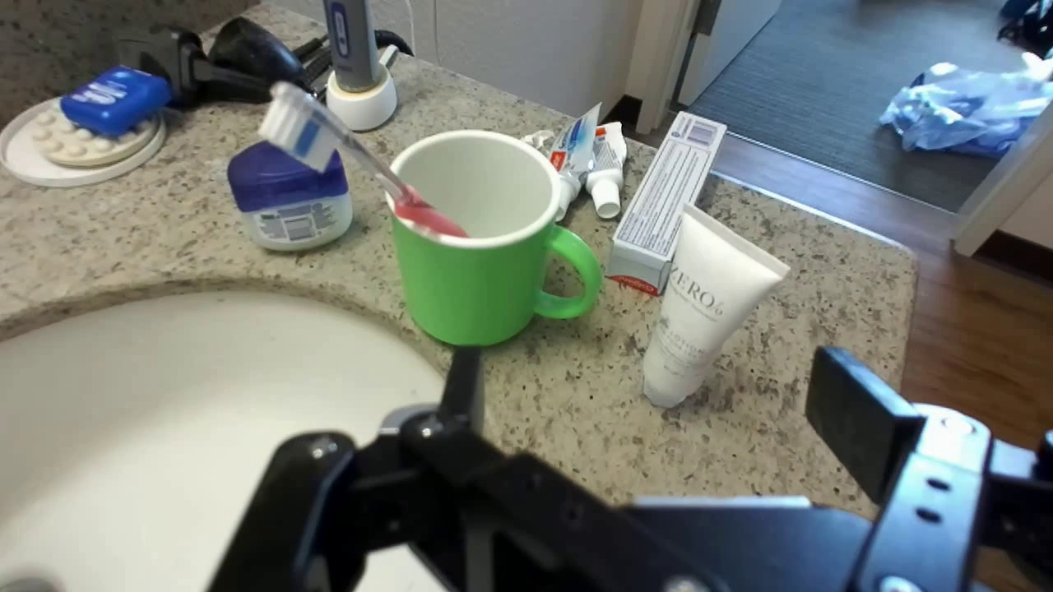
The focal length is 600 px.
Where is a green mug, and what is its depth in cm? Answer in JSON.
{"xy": [481, 279], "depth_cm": 26.0}
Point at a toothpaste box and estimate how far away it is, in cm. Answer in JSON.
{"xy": [668, 201], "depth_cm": 35.4}
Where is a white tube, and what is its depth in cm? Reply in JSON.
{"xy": [703, 304], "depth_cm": 24.0}
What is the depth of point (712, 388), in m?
0.309
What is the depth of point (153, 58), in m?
0.401
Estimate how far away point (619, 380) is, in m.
0.307
